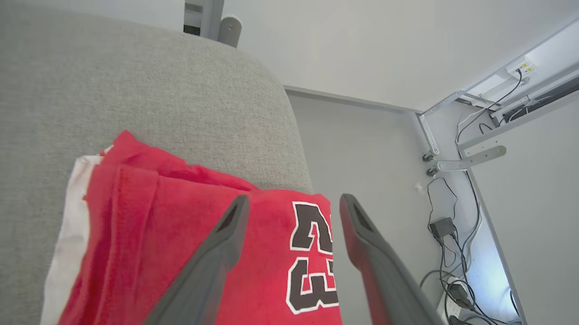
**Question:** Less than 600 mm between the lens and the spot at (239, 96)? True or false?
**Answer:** True.

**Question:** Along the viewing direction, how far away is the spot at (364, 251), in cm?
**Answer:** I'd say 7.8 cm.

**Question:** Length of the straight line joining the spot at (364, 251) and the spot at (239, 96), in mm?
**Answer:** ~258 mm

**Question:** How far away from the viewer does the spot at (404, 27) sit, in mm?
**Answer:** Its depth is about 564 mm.

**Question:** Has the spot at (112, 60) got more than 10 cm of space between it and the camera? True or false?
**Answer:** True.

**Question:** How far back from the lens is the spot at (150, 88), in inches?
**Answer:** Close to 9.0 in.

